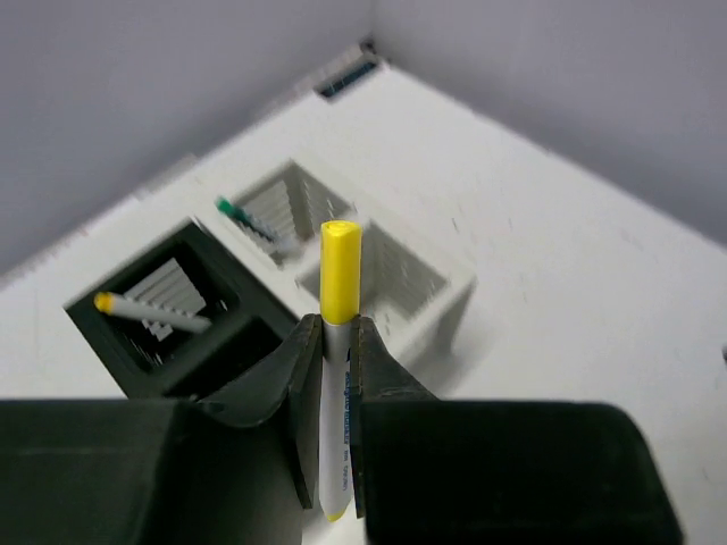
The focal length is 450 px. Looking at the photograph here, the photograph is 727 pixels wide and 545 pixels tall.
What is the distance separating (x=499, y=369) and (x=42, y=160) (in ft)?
1.647

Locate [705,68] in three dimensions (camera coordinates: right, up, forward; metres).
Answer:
(0.329, 0.195, 0.414)

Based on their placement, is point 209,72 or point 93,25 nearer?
point 93,25

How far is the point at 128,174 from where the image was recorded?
0.538m

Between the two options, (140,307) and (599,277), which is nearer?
(140,307)

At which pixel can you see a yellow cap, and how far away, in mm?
(339, 267), 134 mm

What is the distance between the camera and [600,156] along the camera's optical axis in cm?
54.1

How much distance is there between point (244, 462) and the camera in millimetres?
49

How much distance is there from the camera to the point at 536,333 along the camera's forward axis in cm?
41.9

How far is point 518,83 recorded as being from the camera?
563mm

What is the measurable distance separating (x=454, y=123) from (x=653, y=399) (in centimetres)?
38.2

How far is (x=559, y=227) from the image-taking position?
0.480 metres

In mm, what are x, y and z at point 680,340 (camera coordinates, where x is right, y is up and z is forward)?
(303, -59, 409)

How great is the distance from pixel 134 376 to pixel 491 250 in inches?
13.87

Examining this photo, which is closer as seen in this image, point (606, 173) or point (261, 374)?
point (261, 374)

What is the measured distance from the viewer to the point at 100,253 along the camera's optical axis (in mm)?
489

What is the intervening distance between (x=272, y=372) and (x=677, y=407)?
1.375ft

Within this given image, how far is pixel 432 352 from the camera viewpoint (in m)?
0.414
